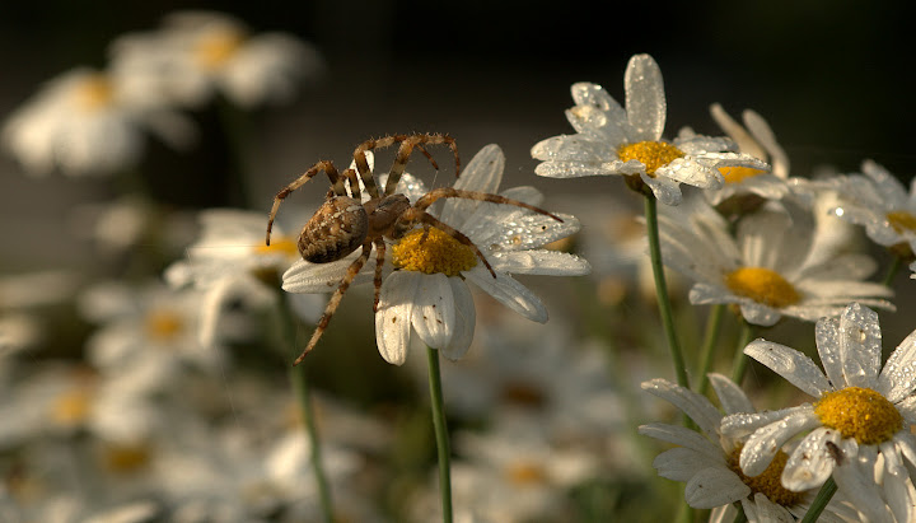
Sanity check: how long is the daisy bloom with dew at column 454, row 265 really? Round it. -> Around 4 cm.
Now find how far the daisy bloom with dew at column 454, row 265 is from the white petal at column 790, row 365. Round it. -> Around 5 cm.
